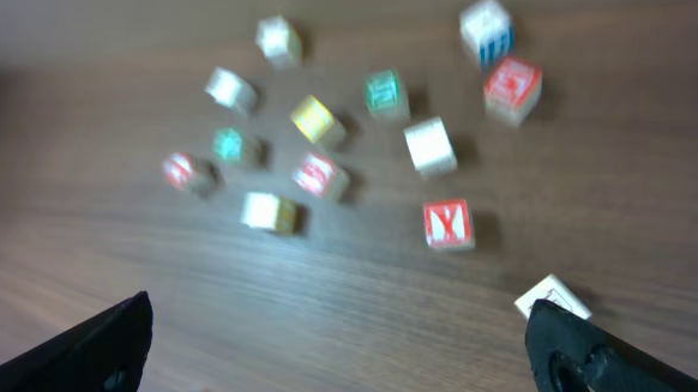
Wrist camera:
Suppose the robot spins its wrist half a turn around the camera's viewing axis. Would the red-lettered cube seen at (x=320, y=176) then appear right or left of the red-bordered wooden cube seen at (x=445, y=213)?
right
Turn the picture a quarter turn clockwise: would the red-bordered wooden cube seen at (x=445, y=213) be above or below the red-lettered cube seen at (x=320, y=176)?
below
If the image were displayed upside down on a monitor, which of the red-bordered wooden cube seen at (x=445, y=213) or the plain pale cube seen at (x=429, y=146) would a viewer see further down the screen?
the plain pale cube
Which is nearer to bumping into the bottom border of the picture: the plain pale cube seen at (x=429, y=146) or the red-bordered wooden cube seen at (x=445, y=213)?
the red-bordered wooden cube
